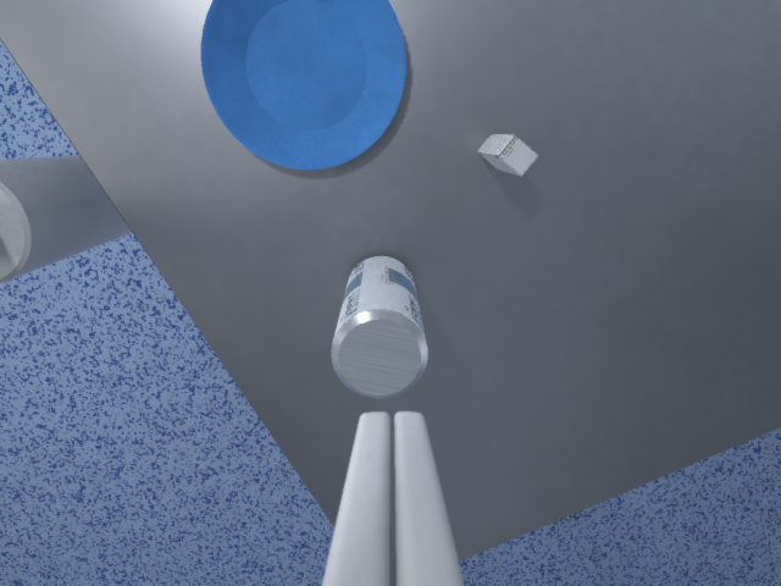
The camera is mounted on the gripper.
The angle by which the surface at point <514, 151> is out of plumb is 90°.
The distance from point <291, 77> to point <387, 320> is 198 mm.
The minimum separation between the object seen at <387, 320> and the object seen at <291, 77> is 73 mm.
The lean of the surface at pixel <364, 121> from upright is 66°.
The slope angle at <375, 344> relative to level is 0°.
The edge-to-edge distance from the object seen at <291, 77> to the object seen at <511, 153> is 65 mm.
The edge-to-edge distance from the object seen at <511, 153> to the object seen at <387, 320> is 99 mm.
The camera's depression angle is 73°.
